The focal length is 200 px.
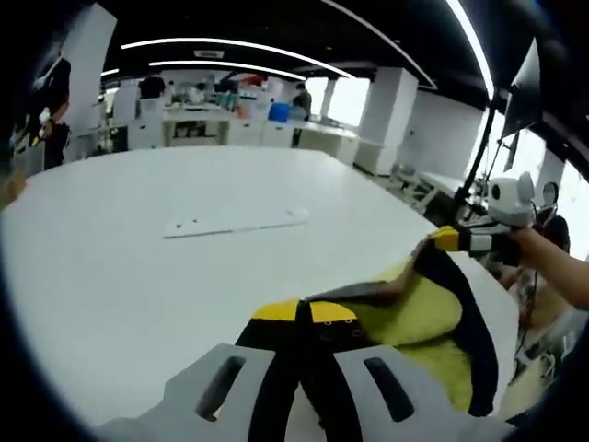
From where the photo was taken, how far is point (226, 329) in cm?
17.8

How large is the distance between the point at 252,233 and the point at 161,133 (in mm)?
2067

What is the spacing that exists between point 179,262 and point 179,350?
132mm

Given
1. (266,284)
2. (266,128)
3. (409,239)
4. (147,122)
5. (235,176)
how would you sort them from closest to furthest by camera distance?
(266,284)
(409,239)
(235,176)
(147,122)
(266,128)

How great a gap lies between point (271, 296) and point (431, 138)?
4642mm

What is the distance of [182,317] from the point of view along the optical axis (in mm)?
170

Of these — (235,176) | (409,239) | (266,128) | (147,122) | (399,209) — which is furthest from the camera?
(266,128)

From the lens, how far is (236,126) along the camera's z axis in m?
1.91

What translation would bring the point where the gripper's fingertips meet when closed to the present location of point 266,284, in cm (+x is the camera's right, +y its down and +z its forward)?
(-4.6, 4.0, 12.3)

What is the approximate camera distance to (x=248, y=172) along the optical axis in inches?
22.43

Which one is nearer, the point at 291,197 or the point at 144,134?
the point at 291,197

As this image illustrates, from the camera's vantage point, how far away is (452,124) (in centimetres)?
291.8

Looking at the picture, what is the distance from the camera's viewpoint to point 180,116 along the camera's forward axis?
177.7 centimetres

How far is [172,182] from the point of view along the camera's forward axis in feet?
1.38

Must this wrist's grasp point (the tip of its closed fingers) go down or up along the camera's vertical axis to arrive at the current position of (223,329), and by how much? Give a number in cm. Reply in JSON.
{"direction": "down", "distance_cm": 7.3}

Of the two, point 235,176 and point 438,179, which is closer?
point 235,176

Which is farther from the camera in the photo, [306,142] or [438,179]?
[306,142]

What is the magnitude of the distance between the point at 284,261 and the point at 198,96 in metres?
5.57

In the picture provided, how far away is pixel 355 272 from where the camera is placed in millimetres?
307

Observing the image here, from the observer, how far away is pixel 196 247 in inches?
10.62

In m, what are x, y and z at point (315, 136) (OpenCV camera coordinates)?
(0.209, -1.368, 3.142)

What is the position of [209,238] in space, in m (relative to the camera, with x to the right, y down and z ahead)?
(-0.154, 0.036, 0.295)

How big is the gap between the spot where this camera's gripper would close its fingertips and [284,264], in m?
0.17

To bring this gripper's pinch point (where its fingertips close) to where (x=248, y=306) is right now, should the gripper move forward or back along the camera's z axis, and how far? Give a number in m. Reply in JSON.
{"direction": "forward", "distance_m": 0.088}

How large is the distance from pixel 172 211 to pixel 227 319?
25.6 centimetres

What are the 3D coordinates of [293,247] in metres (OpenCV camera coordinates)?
(-0.017, 0.051, 0.329)

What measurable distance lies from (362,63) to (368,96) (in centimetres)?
95.3
